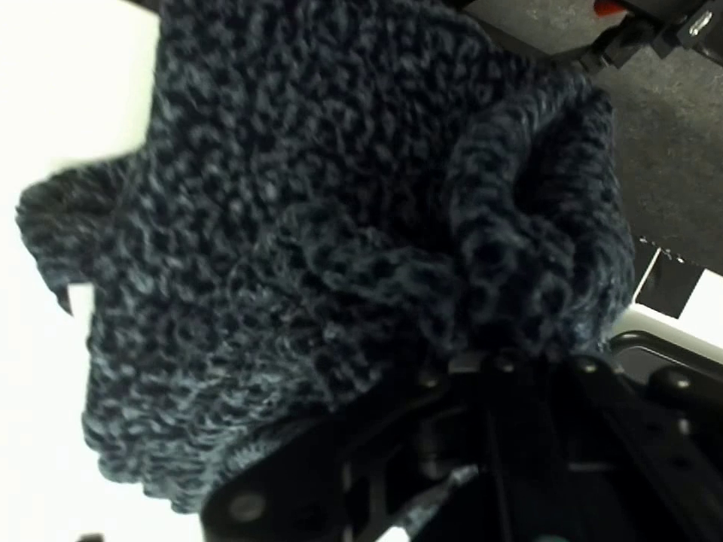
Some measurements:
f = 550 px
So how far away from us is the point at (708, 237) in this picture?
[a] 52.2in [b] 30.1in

a

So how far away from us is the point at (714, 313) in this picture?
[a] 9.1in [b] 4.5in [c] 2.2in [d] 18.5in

d

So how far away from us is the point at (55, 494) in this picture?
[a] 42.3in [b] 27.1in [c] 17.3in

c

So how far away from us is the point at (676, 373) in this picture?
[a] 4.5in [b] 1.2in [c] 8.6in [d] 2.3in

a

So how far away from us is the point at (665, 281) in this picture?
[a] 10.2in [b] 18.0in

b

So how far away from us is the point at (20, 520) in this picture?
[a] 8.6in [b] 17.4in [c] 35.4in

b

